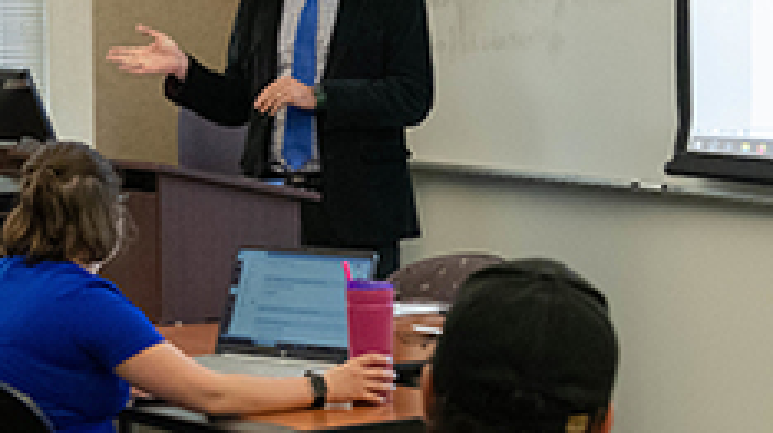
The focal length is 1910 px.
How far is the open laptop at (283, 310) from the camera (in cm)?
390.6
